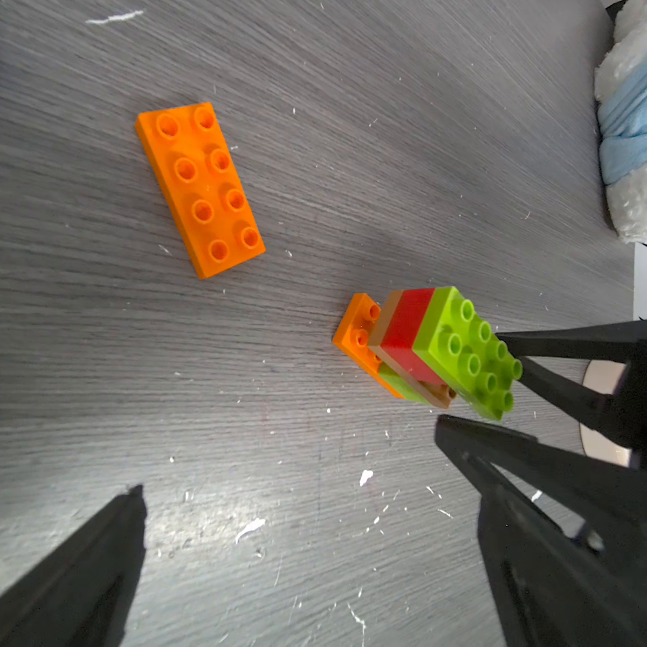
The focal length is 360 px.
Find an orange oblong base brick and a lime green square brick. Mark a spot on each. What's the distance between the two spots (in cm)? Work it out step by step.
Orange oblong base brick: pixel (180, 133), depth ~ 14.3 cm
Lime green square brick: pixel (471, 360), depth ~ 16.0 cm
Gap in the image plane ~ 15.0 cm
Depth gap = 16.0 - 14.3 = 1.7 cm
Total distance = sqrt(gap in the image plane**2 + depth gap**2) = sqrt(15.0**2 + 1.7**2) = 15.1 cm
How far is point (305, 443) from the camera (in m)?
0.192
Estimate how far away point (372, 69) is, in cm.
22.5
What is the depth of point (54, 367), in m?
0.129
